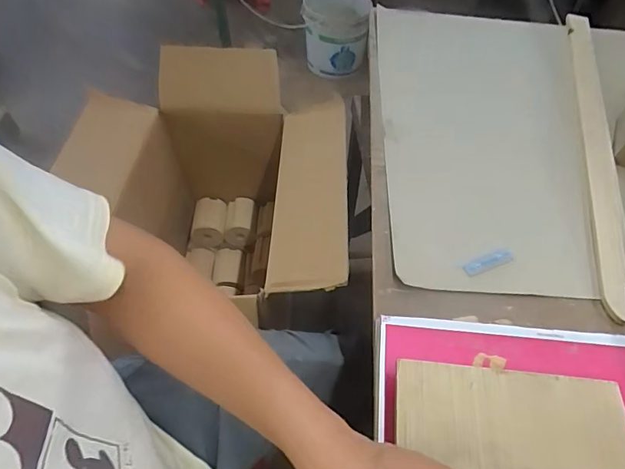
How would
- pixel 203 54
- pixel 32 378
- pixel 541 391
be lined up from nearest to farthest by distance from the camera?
pixel 32 378 < pixel 541 391 < pixel 203 54

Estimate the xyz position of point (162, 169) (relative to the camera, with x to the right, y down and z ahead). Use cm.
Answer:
(-32.5, -14.3, 98.5)

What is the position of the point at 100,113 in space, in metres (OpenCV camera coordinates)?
(-0.414, -0.240, 0.901)

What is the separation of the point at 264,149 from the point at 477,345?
0.676m

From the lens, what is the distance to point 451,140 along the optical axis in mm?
733

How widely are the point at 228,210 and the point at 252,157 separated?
0.170 meters

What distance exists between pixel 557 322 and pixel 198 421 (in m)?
0.461

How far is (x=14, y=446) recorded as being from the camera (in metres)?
0.227

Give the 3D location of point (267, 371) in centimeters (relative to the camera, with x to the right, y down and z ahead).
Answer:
(-3.5, 11.3, 35.7)

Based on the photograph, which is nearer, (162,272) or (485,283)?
(162,272)

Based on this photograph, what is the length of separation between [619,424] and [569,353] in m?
0.092

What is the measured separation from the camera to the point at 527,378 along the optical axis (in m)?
0.432

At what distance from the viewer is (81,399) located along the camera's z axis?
28.8 cm

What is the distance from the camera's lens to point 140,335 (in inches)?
15.39

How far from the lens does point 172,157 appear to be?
98.1 centimetres

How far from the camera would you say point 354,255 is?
1.284 m

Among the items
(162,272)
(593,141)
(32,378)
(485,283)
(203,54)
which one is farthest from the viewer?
(203,54)

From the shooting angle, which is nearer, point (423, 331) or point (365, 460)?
point (365, 460)

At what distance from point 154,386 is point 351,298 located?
880mm

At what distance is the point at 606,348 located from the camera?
48.3 cm

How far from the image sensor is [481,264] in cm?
55.7

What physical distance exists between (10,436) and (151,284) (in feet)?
0.538

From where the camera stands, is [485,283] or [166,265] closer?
[166,265]
